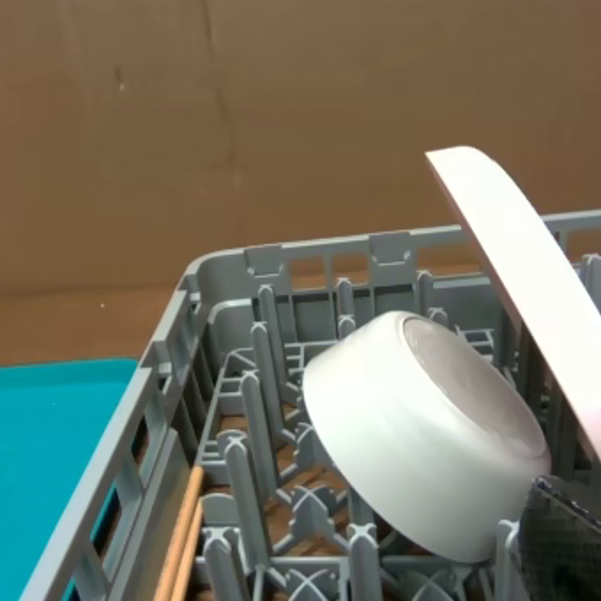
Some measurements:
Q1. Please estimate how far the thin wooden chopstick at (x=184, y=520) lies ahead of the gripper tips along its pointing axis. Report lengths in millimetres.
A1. 159 millimetres

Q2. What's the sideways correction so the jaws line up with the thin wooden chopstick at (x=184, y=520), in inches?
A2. 1.3 inches to the left

